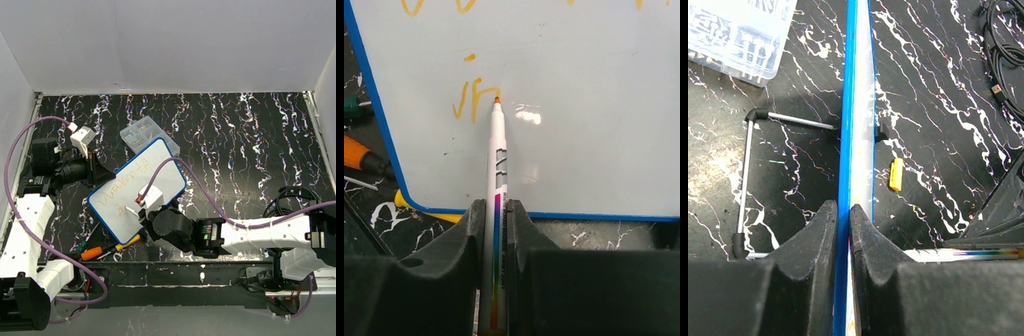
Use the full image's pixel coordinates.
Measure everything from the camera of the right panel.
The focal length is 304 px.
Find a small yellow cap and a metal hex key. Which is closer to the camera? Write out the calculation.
Small yellow cap: pixel (895, 174), depth ~ 39.0 cm
Metal hex key: pixel (745, 176), depth ~ 31.1 cm
Compare the depths: 31.1 < 39.0
Answer: metal hex key
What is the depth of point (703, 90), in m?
0.309
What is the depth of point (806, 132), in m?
0.354
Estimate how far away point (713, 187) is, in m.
0.297
